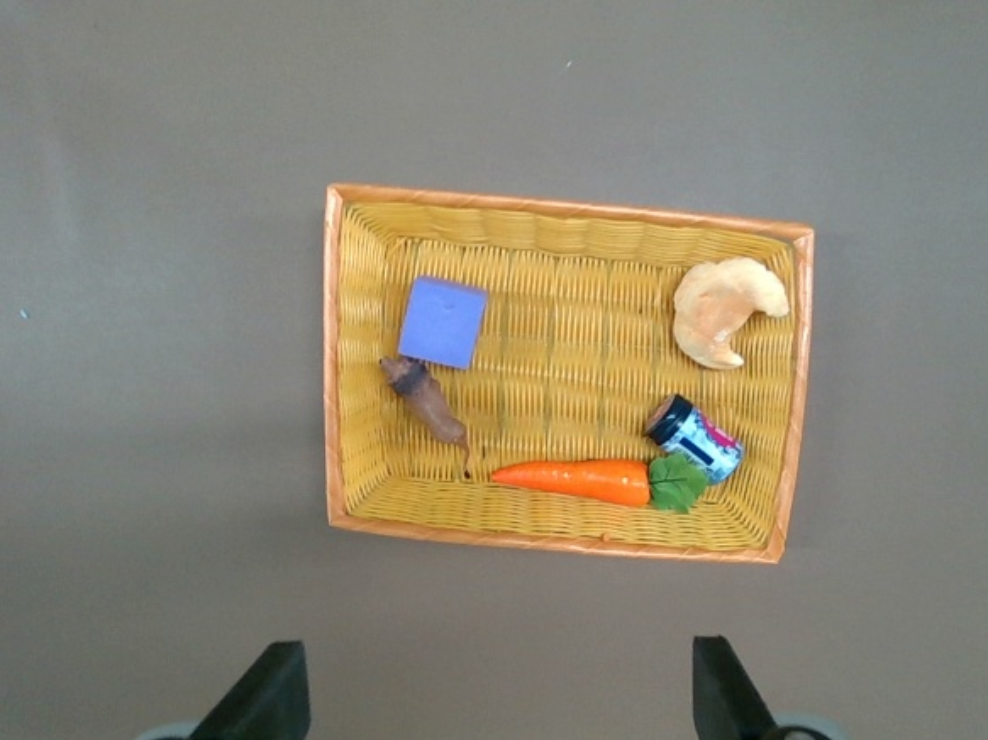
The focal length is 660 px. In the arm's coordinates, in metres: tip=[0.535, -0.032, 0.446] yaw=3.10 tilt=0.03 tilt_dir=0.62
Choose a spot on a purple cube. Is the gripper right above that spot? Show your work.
Purple cube: pixel (443, 322)
Going straight down, the gripper lands at: (542, 408)
Error right in the picture ≈ -0.077 m
Error up in the picture ≈ 0.080 m
Picture right, in the arm's axes = (cos(yaw), sin(yaw)) = (cos(3.10), sin(3.10)) = (-0.999, 0.042)
Picture up, in the arm's axes = (-sin(yaw), cos(yaw)) = (-0.042, -0.999)
Move = error right × picture right + error up × picture up = -0.077 × (-0.999, 0.042) + 0.080 × (-0.042, -0.999) = (0.074, -0.083) m
Target = tip + move = (0.535, -0.032) + (0.074, -0.083) = (0.609, -0.115) m
Length of the move = √(0.074² + (-0.083)²) = 0.111 m
Lined up (within 0.02 m)? 0.111 ≥ 0.02, so no
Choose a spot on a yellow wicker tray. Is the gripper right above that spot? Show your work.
Yellow wicker tray: pixel (578, 356)
Going straight down, the gripper lands at: (542, 408)
Error right in the picture ≈ 0.034 m
Error up in the picture ≈ 0.047 m
Picture right, in the arm's axes = (cos(yaw), sin(yaw)) = (cos(3.10), sin(3.10)) = (-0.999, 0.042)
Picture up, in the arm's axes = (-sin(yaw), cos(yaw)) = (-0.042, -0.999)
Move = error right × picture right + error up × picture up = 0.034 × (-0.999, 0.042) + 0.047 × (-0.042, -0.999) = (-0.036, -0.046) m
Target = tip + move = (0.535, -0.032) + (-0.036, -0.046) = (0.499, -0.078) m
Length of the move = √((-0.036)² + (-0.046)²) = 0.058 m
Lined up (within 0.02 m)? 0.058 ≥ 0.02, so no
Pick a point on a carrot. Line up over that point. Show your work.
Carrot: pixel (612, 481)
Going straight down, the gripper lands at: (542, 408)
Error right in the picture ≈ 0.063 m
Error up in the picture ≈ -0.062 m
Picture right, in the arm's axes = (cos(yaw), sin(yaw)) = (cos(3.10), sin(3.10)) = (-0.999, 0.042)
Picture up, in the arm's axes = (-sin(yaw), cos(yaw)) = (-0.042, -0.999)
Move = error right × picture right + error up × picture up = 0.063 × (-0.999, 0.042) + (-0.062) × (-0.042, -0.999) = (-0.060, 0.065) m
Target = tip + move = (0.535, -0.032) + (-0.060, 0.065) = (0.475, 0.033) m
Length of the move = √((-0.060)² + 0.065²) = 0.088 m
Lined up before moving (within 0.02 m)? 0.088 ≥ 0.02, so no
